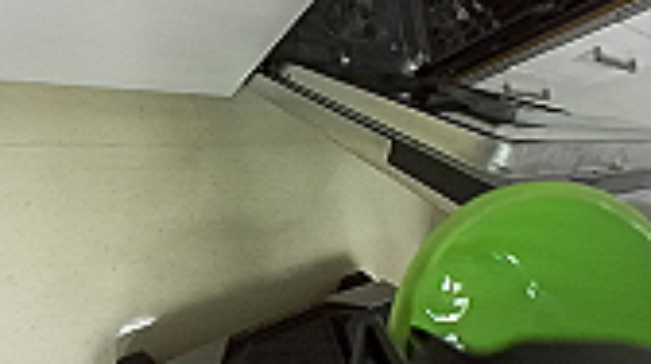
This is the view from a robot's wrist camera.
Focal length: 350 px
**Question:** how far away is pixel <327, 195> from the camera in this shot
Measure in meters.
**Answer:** Estimated at 1.101 m.

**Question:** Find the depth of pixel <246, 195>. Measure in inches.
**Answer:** Its depth is about 37.6 in.

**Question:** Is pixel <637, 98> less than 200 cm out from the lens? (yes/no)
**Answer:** yes

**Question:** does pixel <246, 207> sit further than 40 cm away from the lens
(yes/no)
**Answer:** yes

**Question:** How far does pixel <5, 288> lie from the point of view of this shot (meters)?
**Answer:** Roughly 0.687 m from the viewpoint.

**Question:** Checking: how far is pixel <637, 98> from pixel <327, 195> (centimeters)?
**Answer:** That's roughly 95.5 cm.

